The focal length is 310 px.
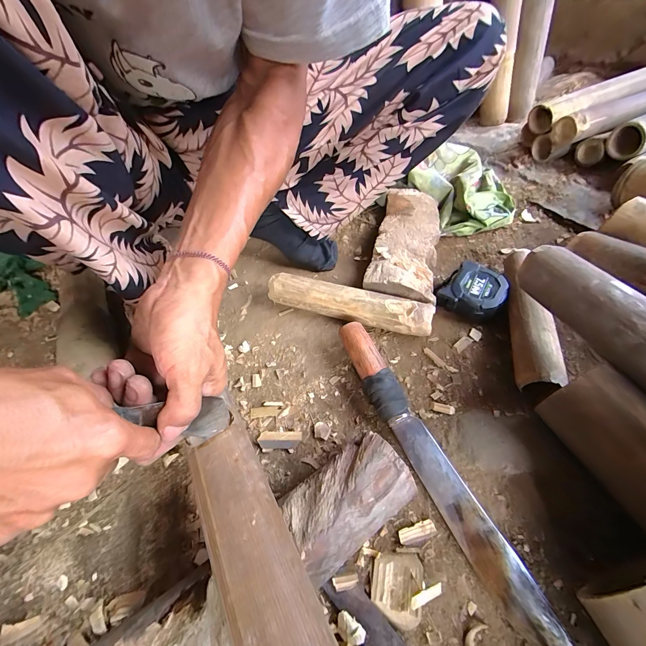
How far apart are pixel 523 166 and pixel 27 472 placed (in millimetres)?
906

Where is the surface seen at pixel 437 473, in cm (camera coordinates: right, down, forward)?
(11.8, 15.5, 31.8)

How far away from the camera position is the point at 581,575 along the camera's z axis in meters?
0.270

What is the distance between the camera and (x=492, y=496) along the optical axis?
30.6cm

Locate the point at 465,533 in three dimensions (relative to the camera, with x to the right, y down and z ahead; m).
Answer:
(0.133, 0.197, 0.289)

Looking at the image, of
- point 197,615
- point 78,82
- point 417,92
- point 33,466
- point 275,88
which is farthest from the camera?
point 417,92

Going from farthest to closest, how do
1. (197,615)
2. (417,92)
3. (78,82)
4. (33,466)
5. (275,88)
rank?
1. (417,92)
2. (275,88)
3. (197,615)
4. (78,82)
5. (33,466)

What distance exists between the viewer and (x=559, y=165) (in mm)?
677

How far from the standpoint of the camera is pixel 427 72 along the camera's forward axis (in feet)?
1.122

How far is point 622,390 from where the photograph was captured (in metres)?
0.274

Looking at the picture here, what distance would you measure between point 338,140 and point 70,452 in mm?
407

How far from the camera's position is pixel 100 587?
287 mm

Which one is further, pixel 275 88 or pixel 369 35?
pixel 275 88

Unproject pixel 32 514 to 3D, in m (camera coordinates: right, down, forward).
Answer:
(-0.141, 0.092, 0.150)

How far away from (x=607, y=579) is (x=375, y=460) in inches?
8.46

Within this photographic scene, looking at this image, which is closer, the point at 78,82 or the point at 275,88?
the point at 78,82

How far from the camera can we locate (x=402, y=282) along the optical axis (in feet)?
1.459

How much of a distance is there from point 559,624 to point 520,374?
0.216m

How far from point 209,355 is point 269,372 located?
0.692 ft

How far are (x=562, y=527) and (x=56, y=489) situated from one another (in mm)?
396

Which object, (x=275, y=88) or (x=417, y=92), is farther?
(x=417, y=92)

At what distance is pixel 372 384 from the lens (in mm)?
364

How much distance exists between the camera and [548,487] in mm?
303
